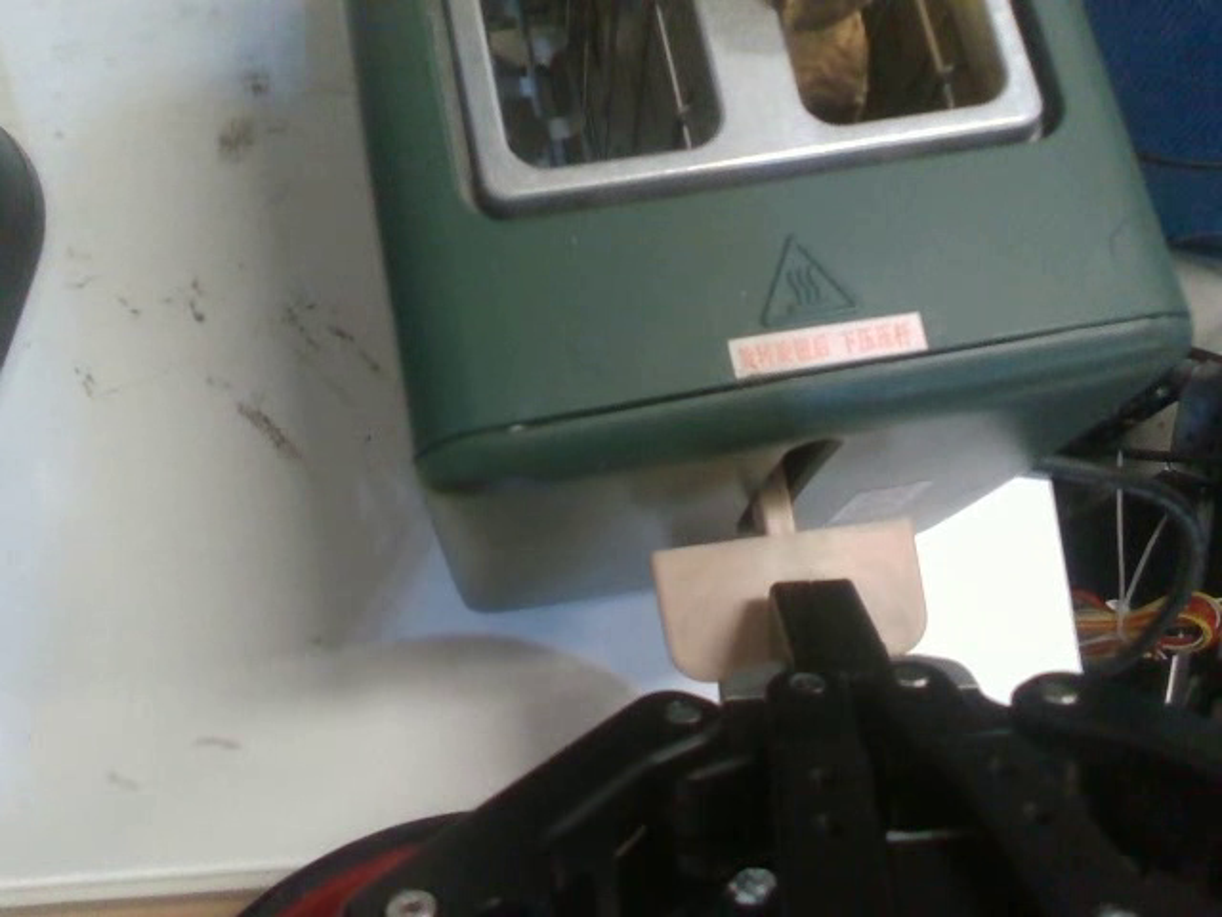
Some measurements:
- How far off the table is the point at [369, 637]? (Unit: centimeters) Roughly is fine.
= 0
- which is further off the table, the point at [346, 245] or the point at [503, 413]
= point at [503, 413]
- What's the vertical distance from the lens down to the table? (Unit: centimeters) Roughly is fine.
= 32
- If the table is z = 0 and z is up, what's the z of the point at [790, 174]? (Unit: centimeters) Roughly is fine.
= 16
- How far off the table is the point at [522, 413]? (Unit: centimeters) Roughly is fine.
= 16
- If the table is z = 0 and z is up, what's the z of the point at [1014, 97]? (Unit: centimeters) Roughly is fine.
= 16
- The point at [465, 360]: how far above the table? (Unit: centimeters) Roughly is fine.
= 16
